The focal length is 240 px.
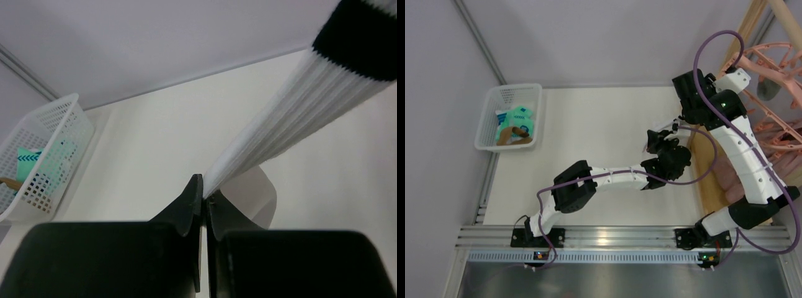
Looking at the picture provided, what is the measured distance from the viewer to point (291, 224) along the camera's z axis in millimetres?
312

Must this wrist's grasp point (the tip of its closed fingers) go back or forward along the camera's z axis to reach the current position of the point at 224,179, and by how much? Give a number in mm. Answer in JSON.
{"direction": "back", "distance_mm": 49}

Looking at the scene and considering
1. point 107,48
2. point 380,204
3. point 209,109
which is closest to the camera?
point 380,204

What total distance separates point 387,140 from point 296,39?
30.4 cm

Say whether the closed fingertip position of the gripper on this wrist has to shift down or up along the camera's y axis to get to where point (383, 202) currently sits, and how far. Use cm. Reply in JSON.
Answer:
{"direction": "down", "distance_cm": 4.3}

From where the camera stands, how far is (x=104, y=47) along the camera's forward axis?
61.9 centimetres

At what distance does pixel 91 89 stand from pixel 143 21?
32.2 cm

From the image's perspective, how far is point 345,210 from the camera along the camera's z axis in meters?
0.294

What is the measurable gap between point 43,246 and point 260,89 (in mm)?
495

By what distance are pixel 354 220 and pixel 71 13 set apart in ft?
2.238

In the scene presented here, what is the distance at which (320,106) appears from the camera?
6.6cm

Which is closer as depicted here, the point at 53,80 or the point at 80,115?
the point at 80,115

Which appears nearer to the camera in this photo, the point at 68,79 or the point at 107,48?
the point at 107,48

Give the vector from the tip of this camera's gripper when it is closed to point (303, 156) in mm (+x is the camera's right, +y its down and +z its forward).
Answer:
(151, -8, 211)

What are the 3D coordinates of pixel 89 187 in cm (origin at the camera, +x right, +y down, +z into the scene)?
(-25.7, 8.7, 55.0)

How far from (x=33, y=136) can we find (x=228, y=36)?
633mm

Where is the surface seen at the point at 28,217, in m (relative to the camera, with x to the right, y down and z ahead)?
(-0.351, 0.137, 0.485)

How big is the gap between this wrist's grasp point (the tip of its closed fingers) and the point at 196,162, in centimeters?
30.1

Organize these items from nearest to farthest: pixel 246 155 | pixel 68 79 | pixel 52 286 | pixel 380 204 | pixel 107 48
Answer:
pixel 52 286
pixel 246 155
pixel 380 204
pixel 107 48
pixel 68 79

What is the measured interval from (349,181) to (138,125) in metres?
0.473

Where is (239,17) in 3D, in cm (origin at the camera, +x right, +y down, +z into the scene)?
(7.8, -27.5, 50.1)

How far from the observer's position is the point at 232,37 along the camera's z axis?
0.542 metres

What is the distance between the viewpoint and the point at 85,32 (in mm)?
591

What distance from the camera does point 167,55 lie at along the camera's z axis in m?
0.608

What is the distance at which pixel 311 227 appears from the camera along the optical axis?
0.300 metres

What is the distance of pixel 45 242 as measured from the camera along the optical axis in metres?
0.033

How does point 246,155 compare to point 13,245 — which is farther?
point 13,245
